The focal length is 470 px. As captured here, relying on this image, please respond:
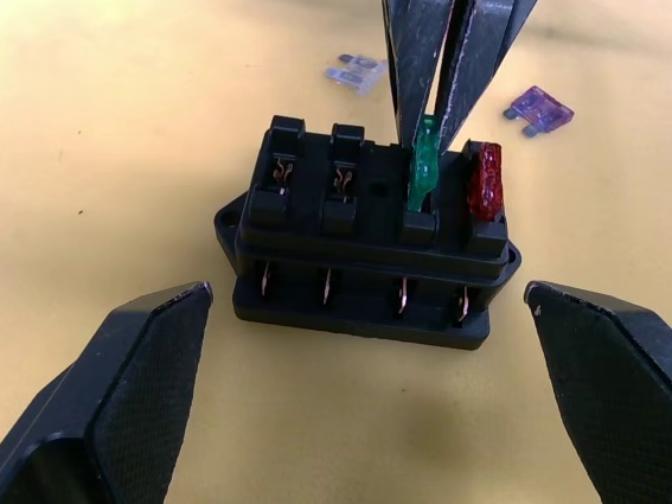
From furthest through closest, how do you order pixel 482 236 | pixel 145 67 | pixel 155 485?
pixel 145 67
pixel 482 236
pixel 155 485

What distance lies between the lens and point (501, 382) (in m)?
0.12

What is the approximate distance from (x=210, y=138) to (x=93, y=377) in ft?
0.36

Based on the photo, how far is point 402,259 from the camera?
0.357ft

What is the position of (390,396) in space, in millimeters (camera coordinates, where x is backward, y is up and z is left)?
(-114, -36, -13)

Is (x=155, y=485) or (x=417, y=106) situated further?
(x=417, y=106)

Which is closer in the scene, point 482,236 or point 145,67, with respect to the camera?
point 482,236

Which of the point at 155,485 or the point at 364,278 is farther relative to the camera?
the point at 364,278

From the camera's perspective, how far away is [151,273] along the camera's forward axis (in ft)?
0.41

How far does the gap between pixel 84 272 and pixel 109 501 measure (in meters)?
0.08

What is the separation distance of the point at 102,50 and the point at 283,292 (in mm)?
133

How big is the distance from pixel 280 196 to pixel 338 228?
0.01 meters

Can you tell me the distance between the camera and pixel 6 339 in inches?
4.36

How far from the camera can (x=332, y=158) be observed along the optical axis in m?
0.12

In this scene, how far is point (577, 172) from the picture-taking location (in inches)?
6.41

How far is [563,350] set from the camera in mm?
88

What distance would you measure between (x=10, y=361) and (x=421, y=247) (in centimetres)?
10.2

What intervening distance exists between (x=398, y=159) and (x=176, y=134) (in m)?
0.08

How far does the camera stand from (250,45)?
18.6cm

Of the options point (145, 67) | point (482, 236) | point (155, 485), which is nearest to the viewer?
point (155, 485)

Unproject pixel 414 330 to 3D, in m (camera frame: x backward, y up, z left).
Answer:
(-0.118, -0.020, -0.020)

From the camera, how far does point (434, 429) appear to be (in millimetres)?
110

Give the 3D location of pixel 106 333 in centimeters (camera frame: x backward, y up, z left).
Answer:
(-7.0, -1.3, 3.6)
